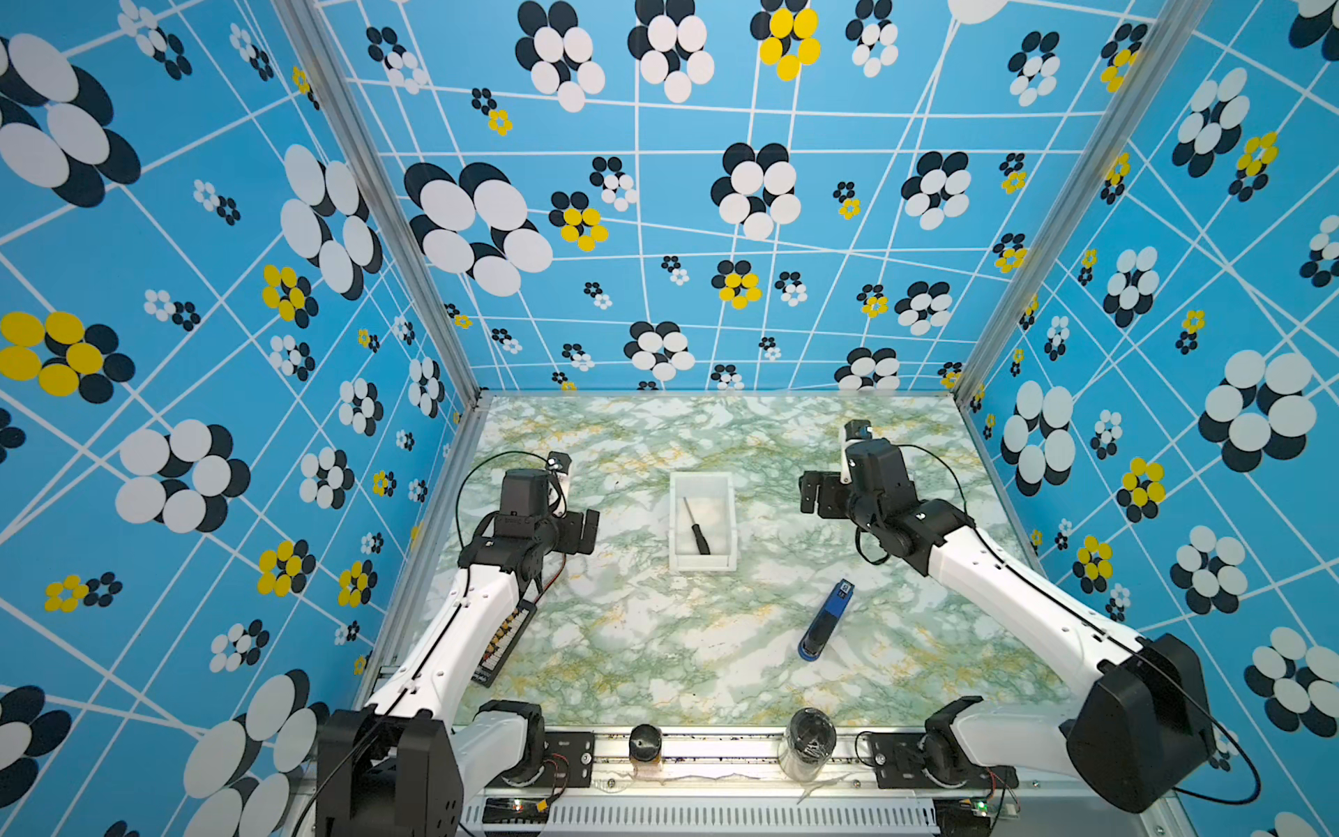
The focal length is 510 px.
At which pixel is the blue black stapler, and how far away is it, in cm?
(811, 644), 81.7 cm
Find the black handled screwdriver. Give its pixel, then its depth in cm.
(704, 546), 95.7 cm
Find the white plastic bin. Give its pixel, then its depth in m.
(710, 497), 1.040 m
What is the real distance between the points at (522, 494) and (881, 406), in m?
0.877
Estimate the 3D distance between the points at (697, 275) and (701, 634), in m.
0.683
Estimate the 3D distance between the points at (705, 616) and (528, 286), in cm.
73.3
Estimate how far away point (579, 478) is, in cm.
108.1
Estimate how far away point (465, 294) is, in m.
1.054
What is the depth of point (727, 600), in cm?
90.7
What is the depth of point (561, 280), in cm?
104.1
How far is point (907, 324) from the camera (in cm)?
112.5
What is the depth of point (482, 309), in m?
1.087
